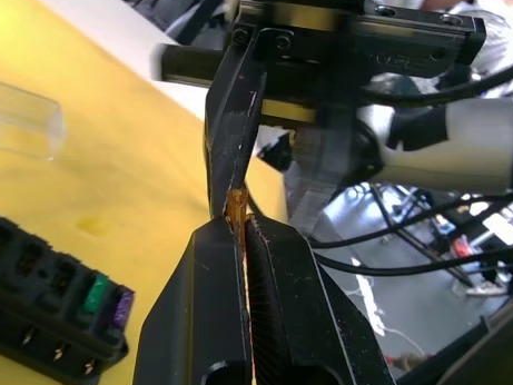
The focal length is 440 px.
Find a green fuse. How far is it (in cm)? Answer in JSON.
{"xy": [90, 305], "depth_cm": 18.3}
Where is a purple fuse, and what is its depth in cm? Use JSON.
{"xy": [125, 303], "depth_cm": 19.4}
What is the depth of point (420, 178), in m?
0.308
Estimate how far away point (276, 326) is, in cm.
6.3
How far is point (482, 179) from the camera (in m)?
0.297
